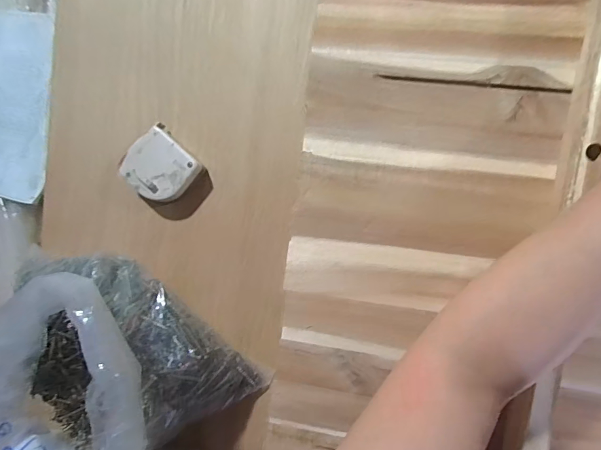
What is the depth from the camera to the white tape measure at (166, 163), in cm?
39.9
